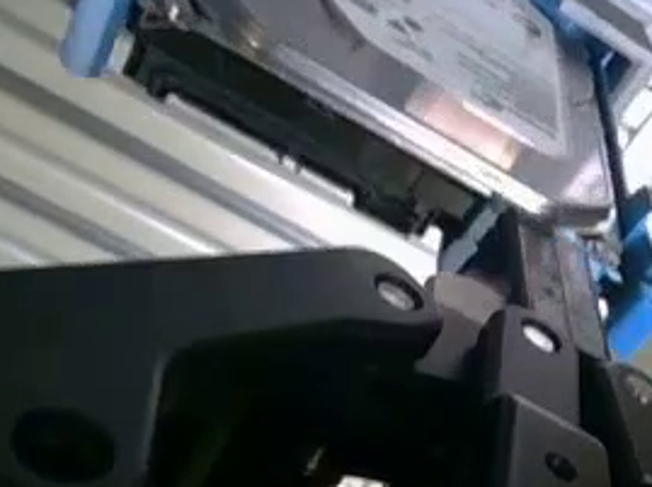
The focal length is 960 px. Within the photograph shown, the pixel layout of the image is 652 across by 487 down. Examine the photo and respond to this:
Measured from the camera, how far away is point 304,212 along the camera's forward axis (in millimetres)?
371

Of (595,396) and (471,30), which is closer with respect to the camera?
(595,396)

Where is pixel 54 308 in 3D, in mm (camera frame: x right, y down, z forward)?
(-23, 6, 88)

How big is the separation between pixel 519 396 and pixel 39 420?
0.154 feet

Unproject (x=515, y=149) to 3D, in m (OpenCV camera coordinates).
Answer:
(0.038, -0.019, 0.193)

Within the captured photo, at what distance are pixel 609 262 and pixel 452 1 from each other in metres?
0.090

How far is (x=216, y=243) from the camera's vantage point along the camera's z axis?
380 millimetres

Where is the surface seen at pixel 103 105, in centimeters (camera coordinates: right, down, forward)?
(-7.6, -4.8, 35.9)

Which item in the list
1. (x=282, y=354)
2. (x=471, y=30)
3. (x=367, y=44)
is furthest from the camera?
(x=471, y=30)

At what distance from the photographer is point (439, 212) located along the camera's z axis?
18.3 centimetres

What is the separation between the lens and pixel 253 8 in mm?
185

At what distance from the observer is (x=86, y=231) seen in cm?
38.4

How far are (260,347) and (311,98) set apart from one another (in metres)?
0.089

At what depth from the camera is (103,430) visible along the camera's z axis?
77 millimetres

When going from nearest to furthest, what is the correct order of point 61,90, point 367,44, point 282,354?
point 282,354 < point 367,44 < point 61,90

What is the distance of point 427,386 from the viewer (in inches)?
4.34

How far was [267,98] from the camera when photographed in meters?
0.178

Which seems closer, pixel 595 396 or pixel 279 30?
pixel 595 396

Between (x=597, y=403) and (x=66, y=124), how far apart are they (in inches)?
11.20

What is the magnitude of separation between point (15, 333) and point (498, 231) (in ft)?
0.310

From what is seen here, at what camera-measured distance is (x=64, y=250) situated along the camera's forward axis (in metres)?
0.389

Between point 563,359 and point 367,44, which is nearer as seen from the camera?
point 563,359

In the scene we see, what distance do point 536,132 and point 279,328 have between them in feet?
0.397
